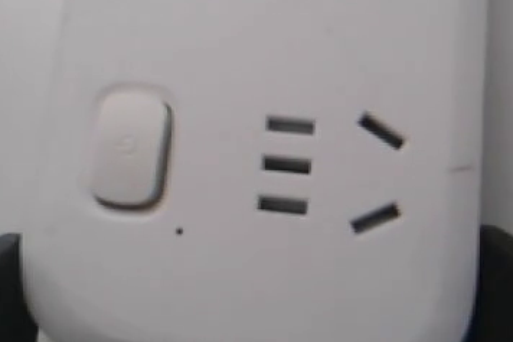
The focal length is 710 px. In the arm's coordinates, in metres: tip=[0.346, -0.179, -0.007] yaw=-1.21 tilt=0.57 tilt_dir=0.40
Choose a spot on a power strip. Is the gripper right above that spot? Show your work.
Power strip: pixel (257, 209)
Spot straight below the gripper: (249, 310)
Gap right in the picture ≈ 0.002 m
Gap up in the picture ≈ 0.015 m
Picture right, in the arm's axes = (cos(yaw), sin(yaw)) = (cos(-1.21), sin(-1.21)) = (0.353, -0.936)
Picture up, in the arm's axes = (-sin(yaw), cos(yaw)) = (0.936, 0.353)
Move = gap right * picture right + gap up * picture up = 0.002 * (0.353, -0.936) + 0.015 * (0.936, 0.353) = (0.015, 0.003) m
Goal = tip + move = (0.346, -0.179) + (0.015, 0.003) = (0.361, -0.176) m
Length of the move = sqrt(0.015^2 + 0.003^2) = 0.015 m
Lined up (within 0.02 m)? 0.015 < 0.02, so yes
